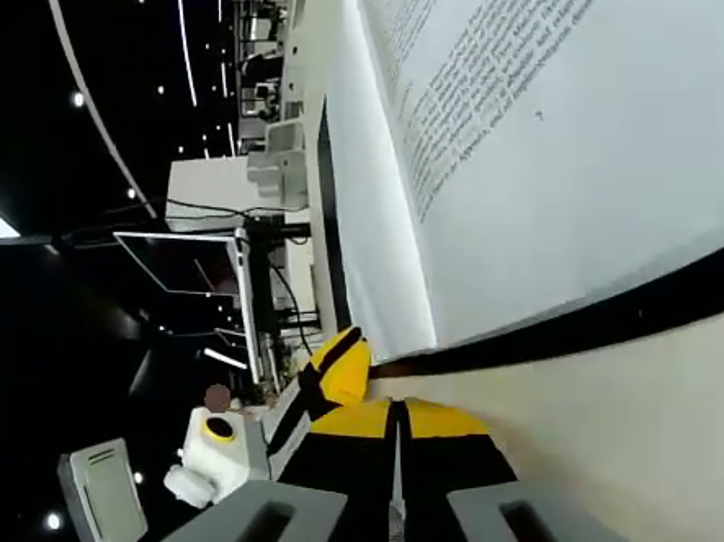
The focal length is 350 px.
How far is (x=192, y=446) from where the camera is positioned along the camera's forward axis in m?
0.208

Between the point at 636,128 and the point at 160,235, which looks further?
the point at 160,235

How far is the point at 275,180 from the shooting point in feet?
12.519

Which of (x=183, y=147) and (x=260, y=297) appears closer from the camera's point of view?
(x=260, y=297)

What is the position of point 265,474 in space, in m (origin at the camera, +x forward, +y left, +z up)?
(0.216, 0.073, -0.150)

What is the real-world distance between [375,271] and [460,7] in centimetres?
13.1

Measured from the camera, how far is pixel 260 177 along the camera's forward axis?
3.736 m

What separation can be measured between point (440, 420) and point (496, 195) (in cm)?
6.8

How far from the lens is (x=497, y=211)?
0.229ft

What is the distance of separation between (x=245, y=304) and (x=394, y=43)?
47.9cm

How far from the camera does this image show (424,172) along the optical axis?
0.349ft

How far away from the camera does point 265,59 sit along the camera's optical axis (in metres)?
3.968

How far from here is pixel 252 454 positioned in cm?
22.8

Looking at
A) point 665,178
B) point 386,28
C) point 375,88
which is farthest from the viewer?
point 375,88

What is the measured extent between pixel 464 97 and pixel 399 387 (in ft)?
0.495

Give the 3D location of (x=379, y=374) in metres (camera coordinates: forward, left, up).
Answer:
(0.218, -0.011, -0.068)

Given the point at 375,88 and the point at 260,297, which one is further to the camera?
the point at 260,297

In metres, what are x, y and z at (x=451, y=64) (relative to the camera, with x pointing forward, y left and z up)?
(0.079, -0.023, 0.056)

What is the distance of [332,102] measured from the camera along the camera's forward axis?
0.316 m

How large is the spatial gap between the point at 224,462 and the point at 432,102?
0.251 m

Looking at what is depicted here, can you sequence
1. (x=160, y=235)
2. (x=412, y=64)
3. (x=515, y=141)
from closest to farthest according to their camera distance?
(x=515, y=141), (x=412, y=64), (x=160, y=235)

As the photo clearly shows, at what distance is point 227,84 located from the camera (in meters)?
5.008

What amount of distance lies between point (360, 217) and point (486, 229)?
135mm
